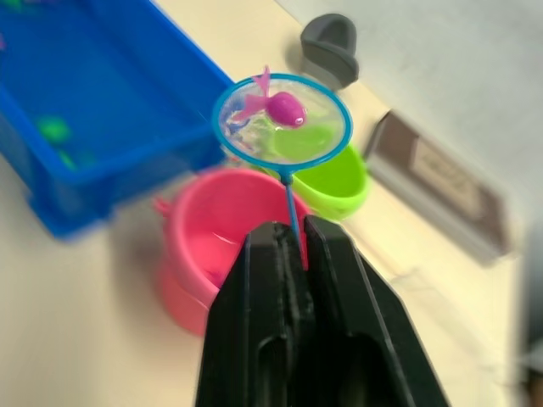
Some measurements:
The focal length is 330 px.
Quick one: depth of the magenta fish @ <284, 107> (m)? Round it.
Approx. 0.19m
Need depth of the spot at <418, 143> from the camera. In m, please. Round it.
Approx. 0.58m
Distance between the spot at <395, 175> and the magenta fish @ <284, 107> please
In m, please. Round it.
Approx. 0.36m
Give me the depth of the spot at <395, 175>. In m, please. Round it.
Approx. 0.50m
